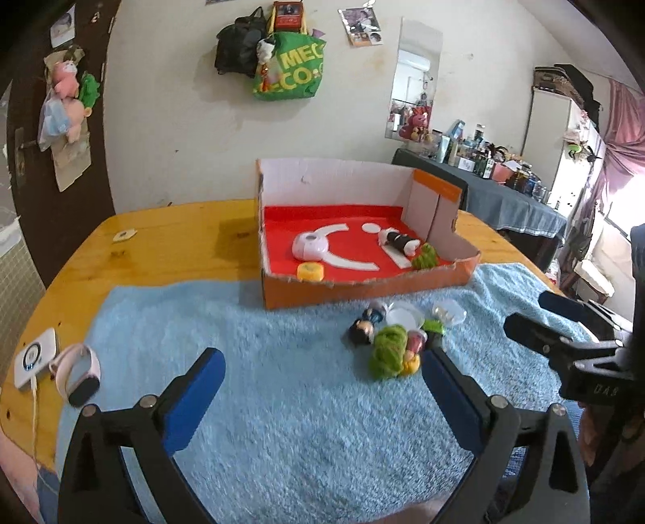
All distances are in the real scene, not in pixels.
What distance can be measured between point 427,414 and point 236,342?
0.599ft

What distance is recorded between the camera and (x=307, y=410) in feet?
0.571

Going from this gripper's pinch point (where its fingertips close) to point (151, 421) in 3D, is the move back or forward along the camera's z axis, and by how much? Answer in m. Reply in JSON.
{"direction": "back", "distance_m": 0.077}

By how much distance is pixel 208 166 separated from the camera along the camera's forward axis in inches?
48.00

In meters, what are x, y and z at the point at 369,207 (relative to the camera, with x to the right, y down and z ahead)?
(0.087, -0.134, 0.441)

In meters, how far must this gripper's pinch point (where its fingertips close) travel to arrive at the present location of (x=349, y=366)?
0.093

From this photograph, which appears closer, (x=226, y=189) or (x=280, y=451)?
(x=280, y=451)

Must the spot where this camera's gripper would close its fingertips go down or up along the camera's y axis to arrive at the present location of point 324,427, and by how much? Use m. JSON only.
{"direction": "down", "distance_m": 0.077}

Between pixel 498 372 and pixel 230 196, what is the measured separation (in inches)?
59.31

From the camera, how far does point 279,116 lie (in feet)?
3.716

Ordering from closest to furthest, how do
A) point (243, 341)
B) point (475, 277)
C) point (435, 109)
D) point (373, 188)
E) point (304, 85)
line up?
point (243, 341) → point (475, 277) → point (373, 188) → point (304, 85) → point (435, 109)

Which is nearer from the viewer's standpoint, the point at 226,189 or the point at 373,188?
the point at 373,188

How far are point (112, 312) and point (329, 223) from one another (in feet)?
1.196

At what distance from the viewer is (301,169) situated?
37.3cm

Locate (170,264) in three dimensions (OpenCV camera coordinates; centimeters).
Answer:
(-21.7, -2.1, 30.5)

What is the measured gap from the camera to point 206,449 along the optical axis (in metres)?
0.135

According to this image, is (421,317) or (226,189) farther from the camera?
(226,189)

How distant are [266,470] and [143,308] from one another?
21.9cm

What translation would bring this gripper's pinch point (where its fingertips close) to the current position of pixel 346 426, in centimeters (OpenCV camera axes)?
(1.8, 7.8, 3.4)

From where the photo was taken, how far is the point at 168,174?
1178mm

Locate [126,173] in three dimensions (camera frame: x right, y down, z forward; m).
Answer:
(-1.235, -0.669, 1.082)

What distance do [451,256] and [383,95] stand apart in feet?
4.342

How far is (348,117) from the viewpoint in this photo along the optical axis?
1203 mm

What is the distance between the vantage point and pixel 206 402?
3.36 inches

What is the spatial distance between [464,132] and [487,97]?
41.4cm

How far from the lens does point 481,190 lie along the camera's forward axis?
872 millimetres

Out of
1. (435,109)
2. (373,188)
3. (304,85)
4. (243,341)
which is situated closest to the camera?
(243,341)
